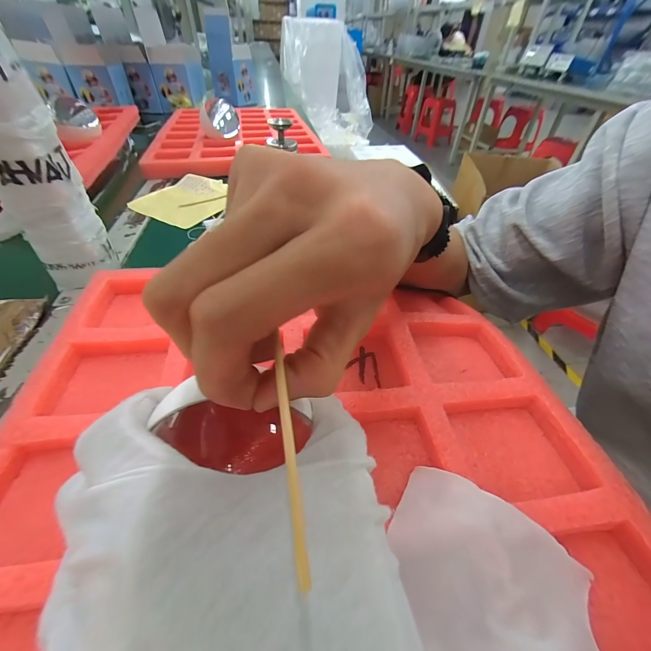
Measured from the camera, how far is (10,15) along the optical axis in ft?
2.444

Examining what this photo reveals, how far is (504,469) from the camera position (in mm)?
173

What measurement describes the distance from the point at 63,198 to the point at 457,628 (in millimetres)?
370

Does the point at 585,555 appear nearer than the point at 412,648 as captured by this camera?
No

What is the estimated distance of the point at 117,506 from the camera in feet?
0.276

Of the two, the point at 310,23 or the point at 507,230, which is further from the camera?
the point at 310,23

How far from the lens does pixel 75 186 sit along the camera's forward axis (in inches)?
10.22

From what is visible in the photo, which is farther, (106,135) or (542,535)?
(106,135)

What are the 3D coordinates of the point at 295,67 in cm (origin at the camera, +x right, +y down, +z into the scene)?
(-16.3, -141.7, 167.8)

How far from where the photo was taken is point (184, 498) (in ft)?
0.280

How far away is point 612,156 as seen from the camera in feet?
0.714

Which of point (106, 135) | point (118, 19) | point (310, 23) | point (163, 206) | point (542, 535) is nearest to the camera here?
point (542, 535)

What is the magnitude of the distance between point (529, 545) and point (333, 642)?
0.113 metres

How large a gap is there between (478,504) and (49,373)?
0.257 metres

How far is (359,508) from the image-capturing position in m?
0.097

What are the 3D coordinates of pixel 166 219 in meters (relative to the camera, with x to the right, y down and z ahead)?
(-0.217, -0.144, 0.416)

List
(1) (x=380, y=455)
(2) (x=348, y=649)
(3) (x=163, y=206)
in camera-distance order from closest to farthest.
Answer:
(2) (x=348, y=649) < (1) (x=380, y=455) < (3) (x=163, y=206)

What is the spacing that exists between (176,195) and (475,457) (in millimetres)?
514

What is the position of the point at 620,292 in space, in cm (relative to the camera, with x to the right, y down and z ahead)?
(21.7, -2.4, 22.4)

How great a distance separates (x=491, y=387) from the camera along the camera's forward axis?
19.7cm

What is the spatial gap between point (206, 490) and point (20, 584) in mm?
107

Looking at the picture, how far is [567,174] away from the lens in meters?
0.266

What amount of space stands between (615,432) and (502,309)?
0.140 metres
